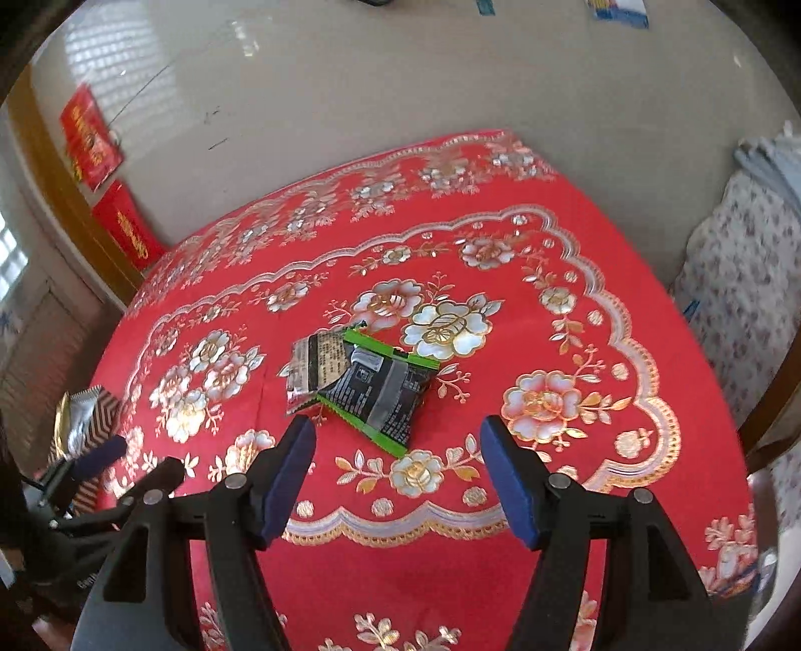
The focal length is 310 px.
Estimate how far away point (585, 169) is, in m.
0.499
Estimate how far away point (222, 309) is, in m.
0.327
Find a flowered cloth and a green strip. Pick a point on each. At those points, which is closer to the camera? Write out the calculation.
Flowered cloth: at (468, 256), depth ≈ 25.8 cm
Green strip: at (354, 337), depth ≈ 19.1 cm
Depths: 19.1 < 25.8
Answer: green strip
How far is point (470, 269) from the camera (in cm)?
24.9
